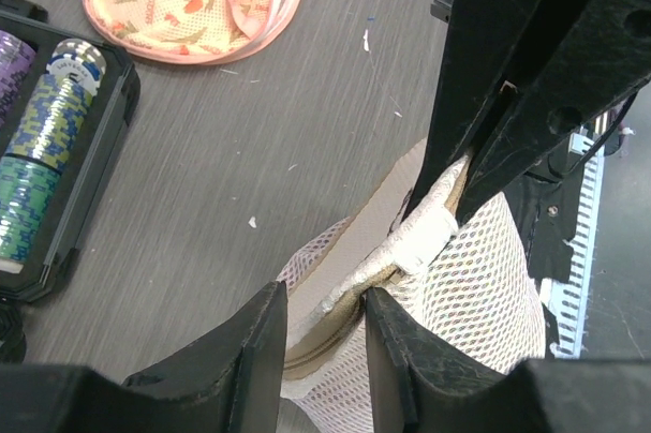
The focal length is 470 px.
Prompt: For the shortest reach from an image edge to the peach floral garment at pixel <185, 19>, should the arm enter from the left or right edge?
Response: left

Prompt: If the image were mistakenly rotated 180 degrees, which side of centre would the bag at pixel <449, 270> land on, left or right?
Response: left

